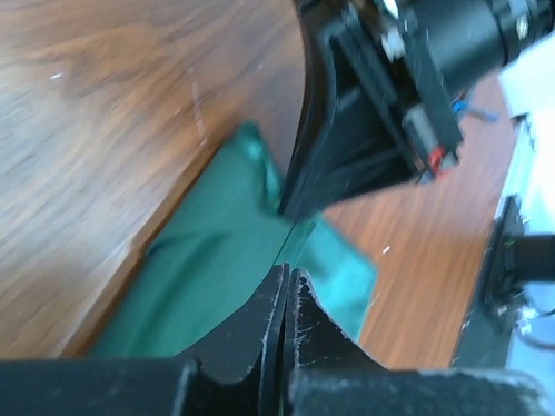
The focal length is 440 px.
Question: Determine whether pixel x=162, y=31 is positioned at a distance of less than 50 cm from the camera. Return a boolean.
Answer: true

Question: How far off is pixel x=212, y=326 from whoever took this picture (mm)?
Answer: Roughly 212 mm.

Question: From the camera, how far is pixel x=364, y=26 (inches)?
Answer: 6.5 in from the camera.

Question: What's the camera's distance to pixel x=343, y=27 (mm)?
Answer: That's 162 mm.

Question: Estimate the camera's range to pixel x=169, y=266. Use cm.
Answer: 19.5 cm.

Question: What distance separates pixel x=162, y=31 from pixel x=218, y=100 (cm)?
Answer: Close to 4.3 cm.

